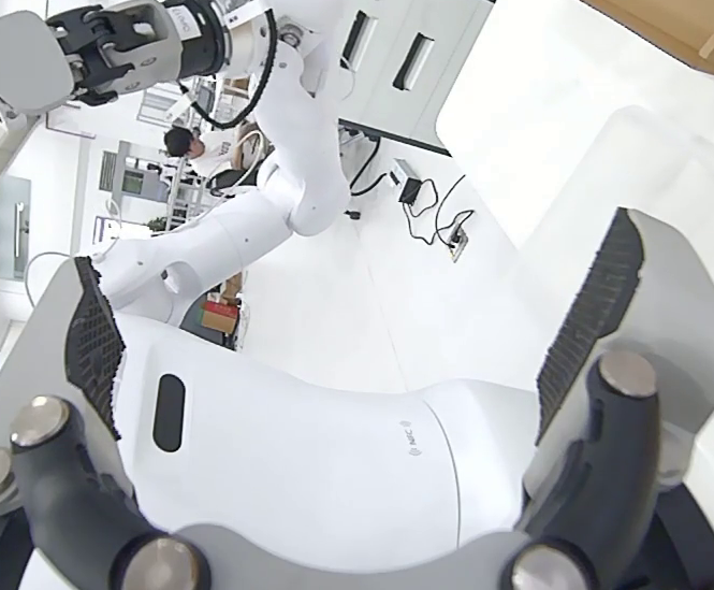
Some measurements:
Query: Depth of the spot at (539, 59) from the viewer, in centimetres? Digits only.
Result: 64.1
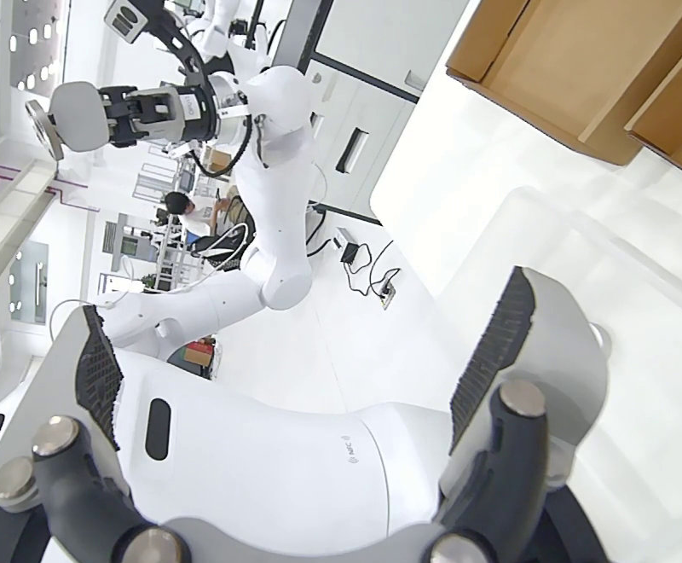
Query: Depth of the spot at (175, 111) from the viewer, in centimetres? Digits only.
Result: 39.8
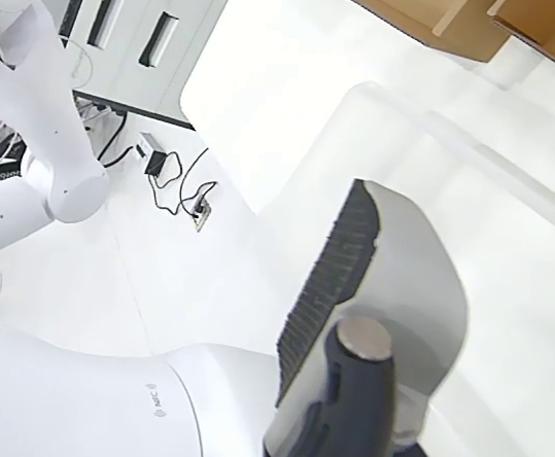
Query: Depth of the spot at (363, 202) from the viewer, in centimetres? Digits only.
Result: 10.3
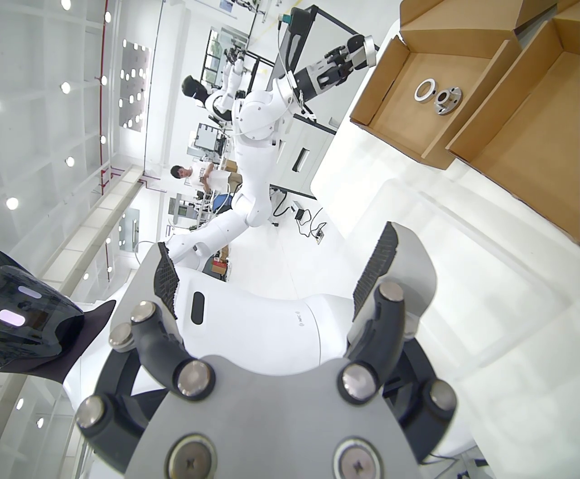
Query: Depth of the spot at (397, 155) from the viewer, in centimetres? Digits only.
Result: 51.4
